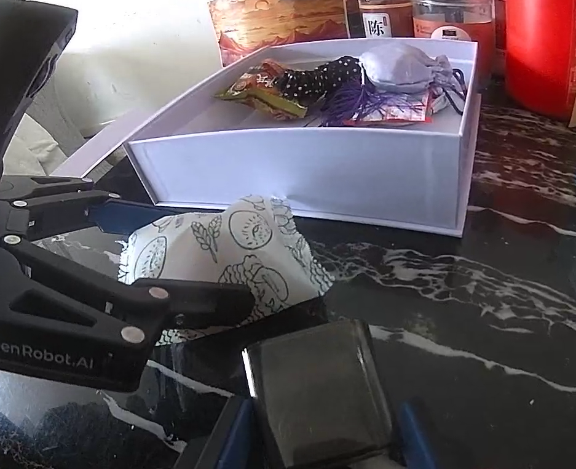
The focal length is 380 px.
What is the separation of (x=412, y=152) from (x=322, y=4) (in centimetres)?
28.6

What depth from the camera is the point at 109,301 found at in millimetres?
112

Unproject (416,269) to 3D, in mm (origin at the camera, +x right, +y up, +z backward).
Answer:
(64, -16, -180)

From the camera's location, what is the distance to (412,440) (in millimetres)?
86

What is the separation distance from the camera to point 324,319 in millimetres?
170

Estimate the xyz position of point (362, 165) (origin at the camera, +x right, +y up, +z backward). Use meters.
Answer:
(0.037, 0.036, -0.188)

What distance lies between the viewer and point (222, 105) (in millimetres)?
343

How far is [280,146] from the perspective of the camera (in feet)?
0.663

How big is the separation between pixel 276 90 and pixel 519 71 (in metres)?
0.222

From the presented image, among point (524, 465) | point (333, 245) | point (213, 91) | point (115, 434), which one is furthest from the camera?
point (213, 91)

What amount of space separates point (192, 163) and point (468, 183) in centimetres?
17.2

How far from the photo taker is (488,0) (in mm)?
284

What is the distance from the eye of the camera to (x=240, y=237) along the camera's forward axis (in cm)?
16.1

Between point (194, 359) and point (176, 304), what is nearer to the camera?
point (176, 304)

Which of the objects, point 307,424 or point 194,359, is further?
point 194,359

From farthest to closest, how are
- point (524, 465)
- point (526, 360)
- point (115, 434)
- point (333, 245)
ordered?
point (333, 245) > point (115, 434) > point (526, 360) > point (524, 465)

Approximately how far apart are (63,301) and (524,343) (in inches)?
6.87

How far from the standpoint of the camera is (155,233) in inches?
6.82

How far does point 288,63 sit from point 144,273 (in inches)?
12.81

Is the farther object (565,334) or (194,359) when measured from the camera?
(194,359)

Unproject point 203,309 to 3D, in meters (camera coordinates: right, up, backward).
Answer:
(-0.032, -0.028, -0.139)

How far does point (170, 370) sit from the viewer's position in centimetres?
16.9

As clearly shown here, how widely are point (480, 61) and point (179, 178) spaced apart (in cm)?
30.4
